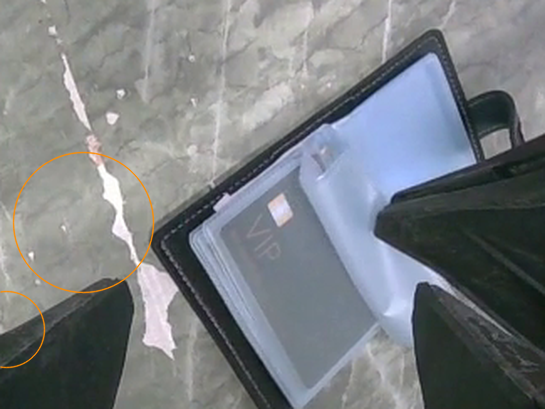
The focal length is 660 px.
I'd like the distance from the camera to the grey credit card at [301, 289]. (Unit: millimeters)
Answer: ~264 millimetres
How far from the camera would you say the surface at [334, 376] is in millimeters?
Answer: ~296 millimetres
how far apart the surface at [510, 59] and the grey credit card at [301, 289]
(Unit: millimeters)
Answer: ~162 millimetres
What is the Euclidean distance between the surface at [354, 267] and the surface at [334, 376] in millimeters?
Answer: ~56 millimetres
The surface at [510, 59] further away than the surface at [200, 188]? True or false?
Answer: True
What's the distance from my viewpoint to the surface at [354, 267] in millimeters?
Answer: ~275 millimetres
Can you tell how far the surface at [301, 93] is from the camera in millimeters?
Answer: ~261 millimetres
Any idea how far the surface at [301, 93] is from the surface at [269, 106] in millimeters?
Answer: ~15 millimetres
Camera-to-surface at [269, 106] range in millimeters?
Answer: ~255 millimetres
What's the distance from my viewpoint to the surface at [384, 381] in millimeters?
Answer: ~313 millimetres
